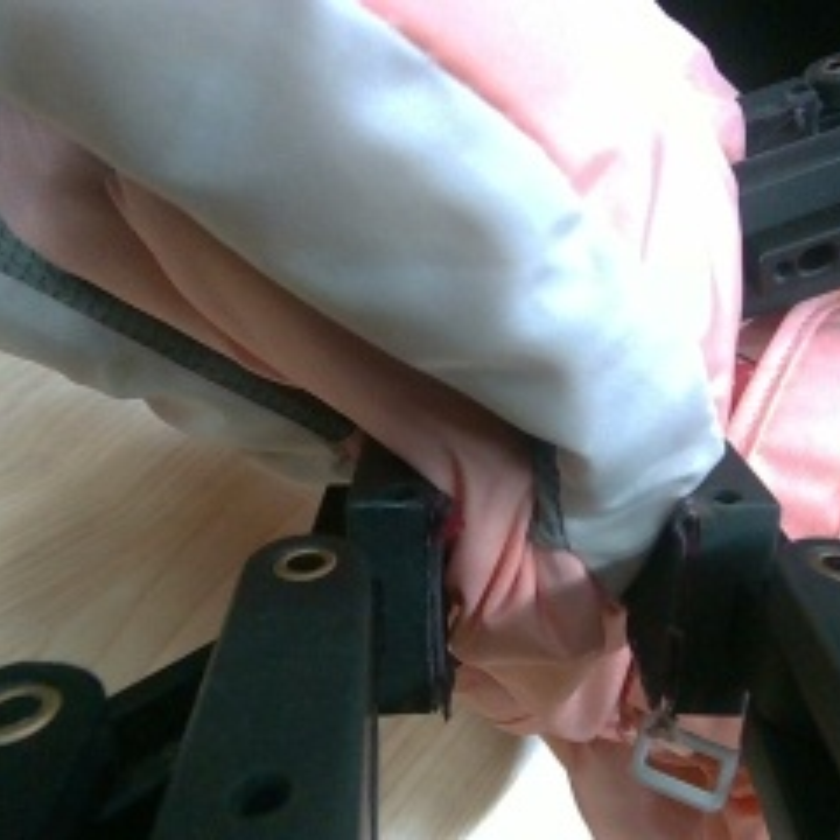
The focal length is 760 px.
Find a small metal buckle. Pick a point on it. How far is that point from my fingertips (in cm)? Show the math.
Where the fingertips would meet: at (523, 471), depth ≈ 11.4 cm
Small metal buckle: at (663, 729), depth ≈ 9.1 cm
Ahead = object depth - fingertip depth = 9.1 - 11.4 = -2.3 cm
Right of the fingertips ≈ 1.5 cm
Down from the fingertips ≈ 3.0 cm
Distance = √(ahead² + right² + down²) = √((-2.3)² + 1.5² + 3.0²) = 4.1 cm
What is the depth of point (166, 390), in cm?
8.9
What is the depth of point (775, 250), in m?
0.094
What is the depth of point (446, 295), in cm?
6.2
